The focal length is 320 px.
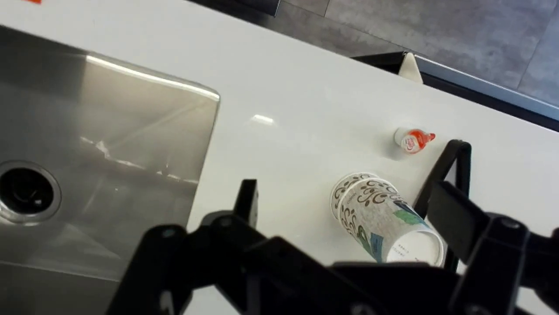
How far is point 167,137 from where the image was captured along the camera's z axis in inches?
22.07

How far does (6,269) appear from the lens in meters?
0.573

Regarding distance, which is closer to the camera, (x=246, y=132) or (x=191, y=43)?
(x=191, y=43)

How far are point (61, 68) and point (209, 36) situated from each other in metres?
0.251

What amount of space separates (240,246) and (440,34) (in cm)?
142.1

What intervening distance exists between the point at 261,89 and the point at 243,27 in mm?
74

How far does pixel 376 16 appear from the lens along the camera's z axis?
3.986 feet

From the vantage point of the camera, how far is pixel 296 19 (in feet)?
3.886

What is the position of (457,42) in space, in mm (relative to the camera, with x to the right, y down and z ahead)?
(698, -462, 1277)

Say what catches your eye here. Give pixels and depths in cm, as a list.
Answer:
- coffee cup (371, 209): 35.9 cm
- small red-topped creamer (412, 140): 40.9 cm

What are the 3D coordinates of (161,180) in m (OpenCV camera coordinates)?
(-0.218, 0.039, 0.582)

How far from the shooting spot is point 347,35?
48.07 inches

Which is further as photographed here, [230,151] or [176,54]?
[230,151]

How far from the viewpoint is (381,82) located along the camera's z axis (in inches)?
16.27

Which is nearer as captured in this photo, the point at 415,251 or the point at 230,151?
the point at 415,251

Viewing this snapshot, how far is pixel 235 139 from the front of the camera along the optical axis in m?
0.406

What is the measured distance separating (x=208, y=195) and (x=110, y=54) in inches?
7.92

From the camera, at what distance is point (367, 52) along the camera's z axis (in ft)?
4.093
